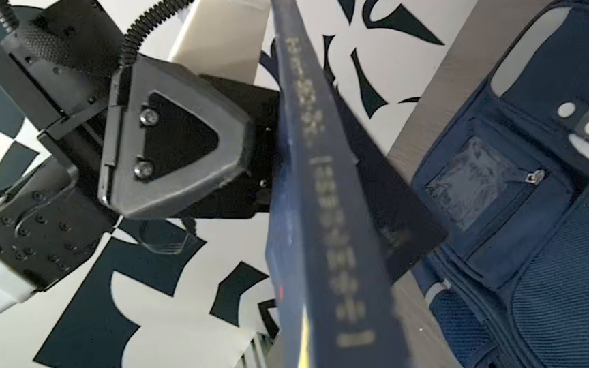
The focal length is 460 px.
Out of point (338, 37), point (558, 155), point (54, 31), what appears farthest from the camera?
point (338, 37)

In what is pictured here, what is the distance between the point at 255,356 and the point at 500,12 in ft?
2.13

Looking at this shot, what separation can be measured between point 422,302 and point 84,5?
0.43m

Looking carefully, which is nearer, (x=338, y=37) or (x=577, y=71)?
(x=577, y=71)

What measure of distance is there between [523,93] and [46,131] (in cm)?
40.3

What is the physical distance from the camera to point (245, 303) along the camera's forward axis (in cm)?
82.1

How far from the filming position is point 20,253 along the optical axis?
31.0 cm

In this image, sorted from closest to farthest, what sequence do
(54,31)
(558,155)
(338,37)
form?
1. (54,31)
2. (558,155)
3. (338,37)

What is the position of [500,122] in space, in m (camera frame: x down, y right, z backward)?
(-0.059, 0.213, -0.447)

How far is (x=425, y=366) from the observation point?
0.47 metres

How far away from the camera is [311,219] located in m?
0.07

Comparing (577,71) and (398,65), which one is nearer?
(577,71)

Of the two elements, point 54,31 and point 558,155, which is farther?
point 558,155

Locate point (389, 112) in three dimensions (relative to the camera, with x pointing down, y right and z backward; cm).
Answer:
(-11.9, 17.0, -78.9)

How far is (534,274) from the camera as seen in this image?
0.33 metres

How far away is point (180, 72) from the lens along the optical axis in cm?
17.0

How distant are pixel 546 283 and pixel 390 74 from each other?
51.6 centimetres

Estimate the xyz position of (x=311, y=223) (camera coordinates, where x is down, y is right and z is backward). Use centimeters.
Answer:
(0.5, 0.3, -6.9)

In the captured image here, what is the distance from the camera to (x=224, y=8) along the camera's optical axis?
7.30 inches

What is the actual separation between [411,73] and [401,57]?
33 millimetres

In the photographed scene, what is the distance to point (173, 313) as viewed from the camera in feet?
2.61

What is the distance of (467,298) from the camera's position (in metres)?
0.40

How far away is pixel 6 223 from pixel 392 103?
2.012 ft
